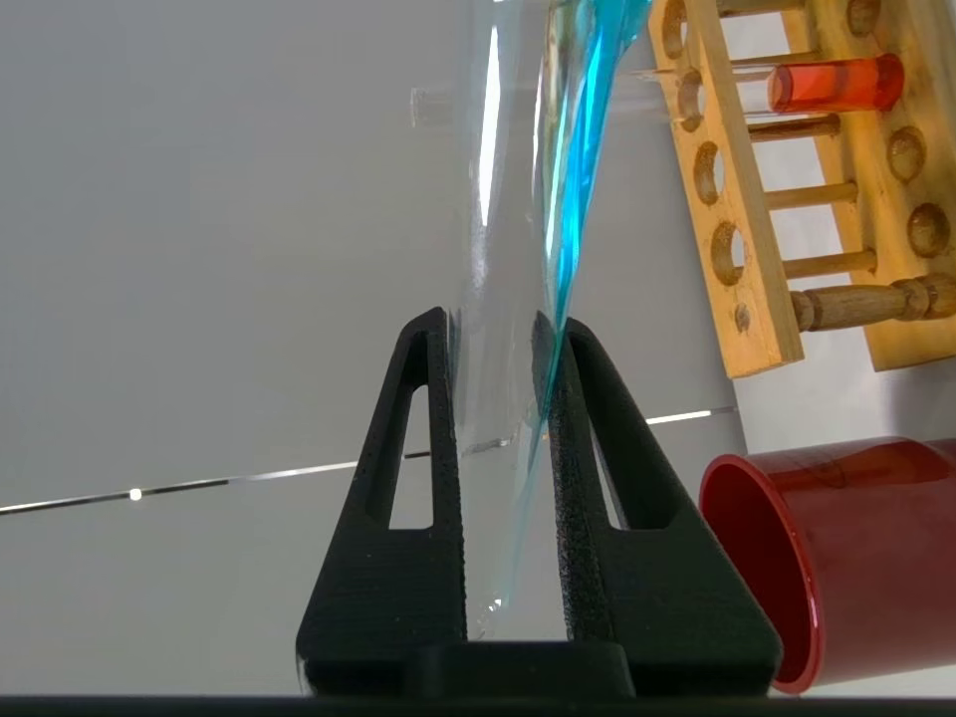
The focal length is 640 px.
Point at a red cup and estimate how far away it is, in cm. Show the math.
Pixel: (889, 558)
Endpoints: (873, 439), (915, 669)
Size in pixels = sqrt((915 - 873)^2 + (669 - 439)^2) = 234 px
Actual size ≈ 7.6 cm
Depth = focal length * actual size / size in pixels = 640 * 7.6 / 234 = 20.8 cm
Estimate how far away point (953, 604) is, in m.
0.20
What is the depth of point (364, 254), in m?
0.44
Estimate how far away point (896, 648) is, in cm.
19.8
